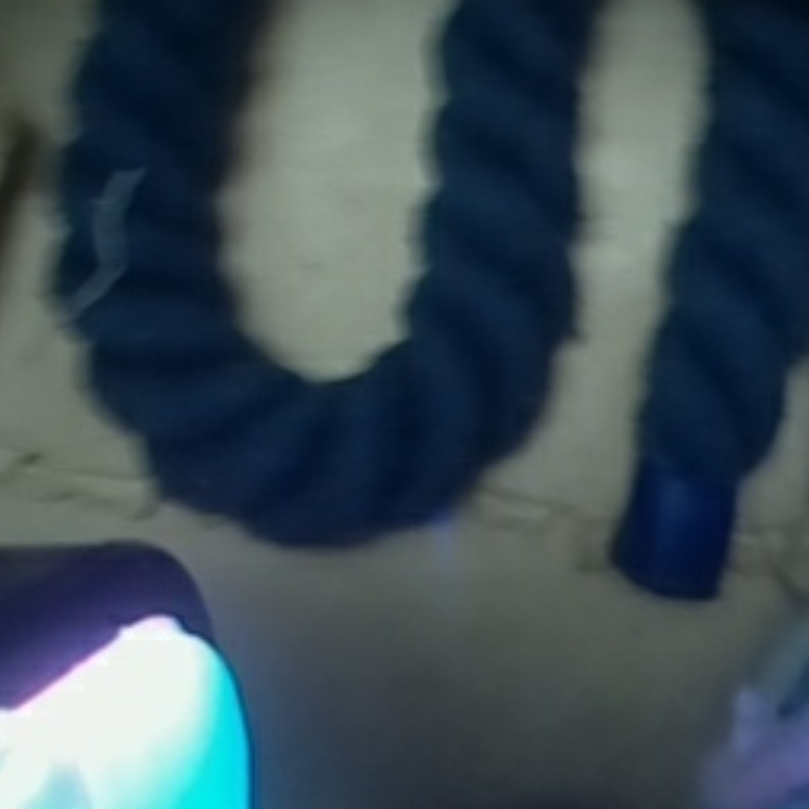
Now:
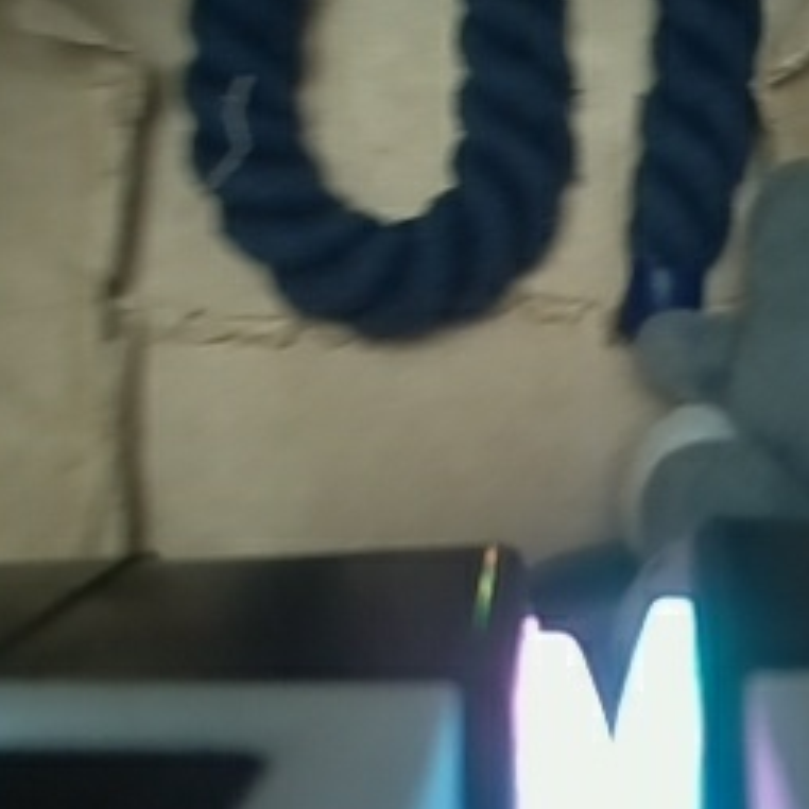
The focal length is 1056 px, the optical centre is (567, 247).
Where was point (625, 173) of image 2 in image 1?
[641, 333]
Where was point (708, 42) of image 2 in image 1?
[771, 162]
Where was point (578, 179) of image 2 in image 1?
[575, 337]
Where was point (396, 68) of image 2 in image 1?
[348, 160]
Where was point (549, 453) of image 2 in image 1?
[489, 713]
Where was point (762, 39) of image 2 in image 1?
out of view
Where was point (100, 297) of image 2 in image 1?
out of view
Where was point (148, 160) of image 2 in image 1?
out of view
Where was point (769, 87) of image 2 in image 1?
out of view
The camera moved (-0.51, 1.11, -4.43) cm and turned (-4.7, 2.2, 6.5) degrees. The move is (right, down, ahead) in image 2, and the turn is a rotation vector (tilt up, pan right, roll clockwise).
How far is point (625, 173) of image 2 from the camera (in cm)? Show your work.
Match in image 1: (641, 333)
Lens distortion: small
With the camera's turn undone = (641, 333) rotated by (4.7, -2.2, -6.5) degrees = (605, 240)
Shift in y = 240 - 173 = 67 px
Pixels from centre = 240 - 247 = -7 px
Depth = (focal length × move down - pixels from centre × move ahead) / shift = (1056 × 1.11 - (-7) × (-4.43)) / 67 = (1172.16 - 31.01) / 67 = 1141.15 / 67 = 17.0 cm
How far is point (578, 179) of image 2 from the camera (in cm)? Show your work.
Match in image 1: (575, 337)
Lens distortion: small
With the camera's turn undone = (575, 337) rotated by (4.7, -2.2, -6.5) degrees = (540, 251)
Shift in y = 251 - 179 = 72 px
Pixels from centre = 251 - 247 = 4 px
Depth = (focal length × move down - pixels from centre × move ahead) / shift = (1056 × 1.11 - 4 × (-4.43)) / 72 = (1172.16 - (-17.72)) / 72 = 1189.88 / 72 = 16.5 cm
